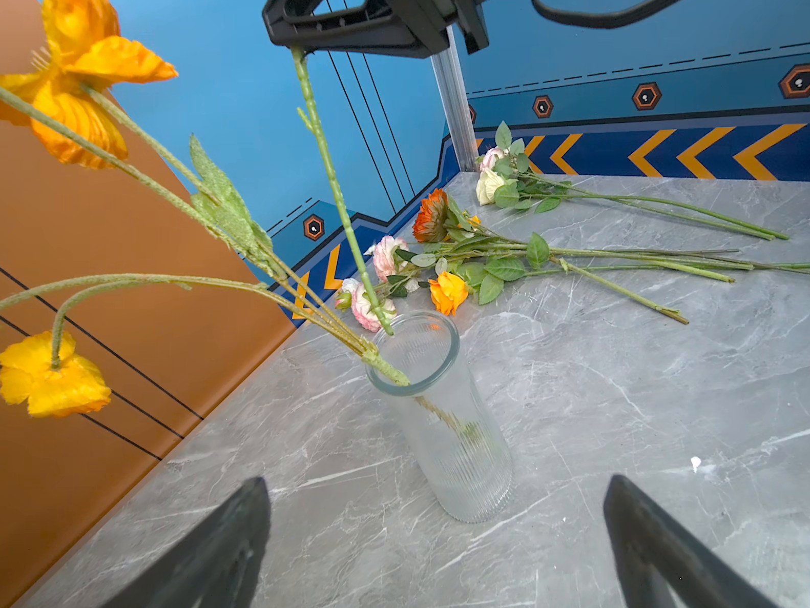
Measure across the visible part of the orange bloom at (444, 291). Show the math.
Physical span ≈ 5.7 cm
Opposite edges: (430, 281), (462, 303)
Span in the image = sqrt((462 - 430)^2 + (303 - 281)^2) = 39 px
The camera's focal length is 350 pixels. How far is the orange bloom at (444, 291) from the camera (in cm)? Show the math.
Depth = focal length * physical span / span in the image = 350 * 5.7 / 39 = 51.2 cm
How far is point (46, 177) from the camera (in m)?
0.39
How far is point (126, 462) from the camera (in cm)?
50.9
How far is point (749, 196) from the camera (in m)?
0.52
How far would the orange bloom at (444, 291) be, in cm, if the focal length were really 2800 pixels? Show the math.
Depth = focal length * physical span / span in the image = 2800 * 5.7 / 39 = 409.2 cm
